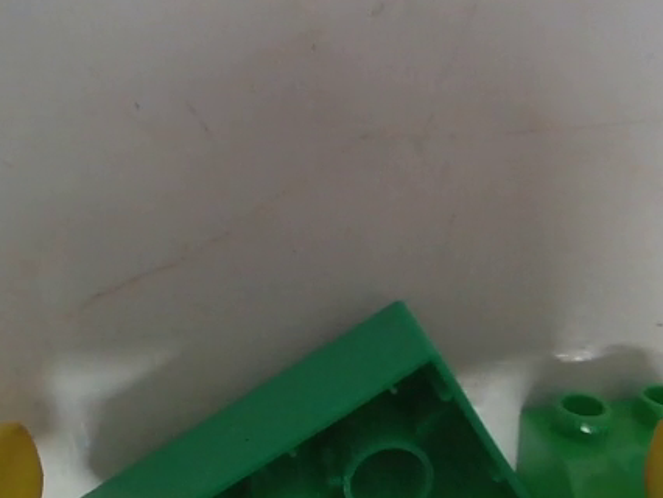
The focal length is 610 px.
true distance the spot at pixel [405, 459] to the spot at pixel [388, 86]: 2 inches
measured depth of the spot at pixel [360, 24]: 4 inches
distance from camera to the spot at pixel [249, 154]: 4 inches
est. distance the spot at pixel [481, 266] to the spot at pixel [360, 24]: 2 inches
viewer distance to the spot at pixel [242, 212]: 4 inches
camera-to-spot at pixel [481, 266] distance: 4 inches
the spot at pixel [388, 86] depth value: 4 inches
